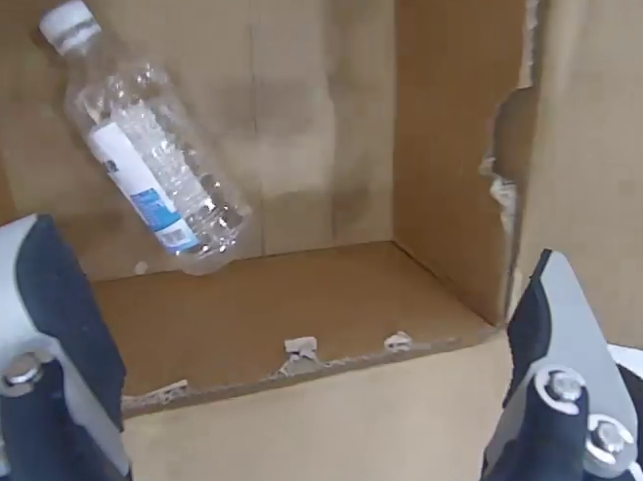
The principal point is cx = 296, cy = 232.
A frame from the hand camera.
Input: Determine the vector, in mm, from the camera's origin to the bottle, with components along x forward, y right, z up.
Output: 289, -113, 77
